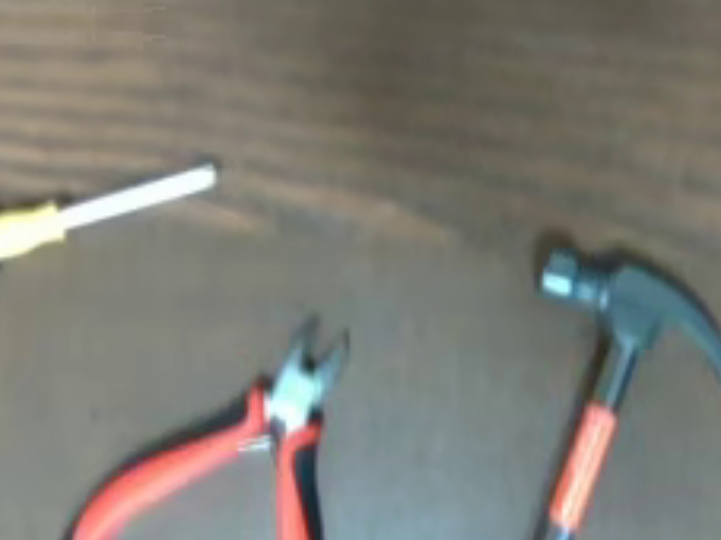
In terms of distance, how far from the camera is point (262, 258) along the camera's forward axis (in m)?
0.336

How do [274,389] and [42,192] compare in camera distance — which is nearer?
[274,389]

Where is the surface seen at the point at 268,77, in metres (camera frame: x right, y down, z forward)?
(-0.030, -0.064, 0.344)

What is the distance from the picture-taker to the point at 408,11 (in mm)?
341

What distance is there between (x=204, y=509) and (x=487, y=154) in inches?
5.61

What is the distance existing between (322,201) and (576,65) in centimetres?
9.5

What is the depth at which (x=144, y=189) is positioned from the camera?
1.120ft

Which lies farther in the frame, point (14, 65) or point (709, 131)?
point (14, 65)

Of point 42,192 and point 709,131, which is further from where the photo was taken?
point 42,192

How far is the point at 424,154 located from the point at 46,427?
0.484 ft

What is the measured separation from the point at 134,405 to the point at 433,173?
120 mm

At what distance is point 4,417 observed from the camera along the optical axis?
0.339 meters

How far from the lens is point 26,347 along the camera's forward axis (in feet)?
1.119

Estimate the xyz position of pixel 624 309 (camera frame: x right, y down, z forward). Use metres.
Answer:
(0.081, 0.012, 0.311)

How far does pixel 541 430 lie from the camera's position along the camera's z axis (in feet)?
1.050

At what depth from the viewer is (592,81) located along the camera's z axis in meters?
0.331

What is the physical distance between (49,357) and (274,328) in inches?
2.86

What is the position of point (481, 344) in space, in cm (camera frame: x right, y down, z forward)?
(3.9, 2.3, 32.5)

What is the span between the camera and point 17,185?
348 millimetres

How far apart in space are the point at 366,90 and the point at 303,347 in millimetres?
86

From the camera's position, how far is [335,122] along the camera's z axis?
33.9 centimetres
